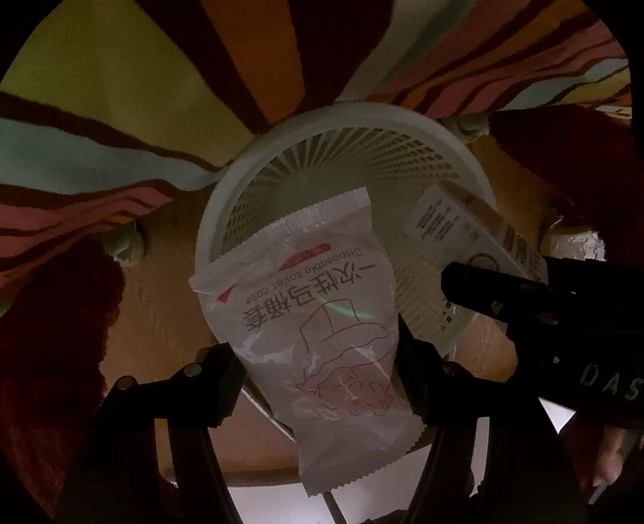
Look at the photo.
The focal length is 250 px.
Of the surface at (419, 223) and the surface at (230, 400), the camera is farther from the surface at (419, 223).
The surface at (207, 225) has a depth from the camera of 5 inches.
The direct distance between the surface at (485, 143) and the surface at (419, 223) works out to 17 inches.
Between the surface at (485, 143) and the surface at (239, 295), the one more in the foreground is the surface at (239, 295).
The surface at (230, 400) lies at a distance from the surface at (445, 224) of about 4 inches.
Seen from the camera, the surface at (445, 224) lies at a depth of 4 inches.
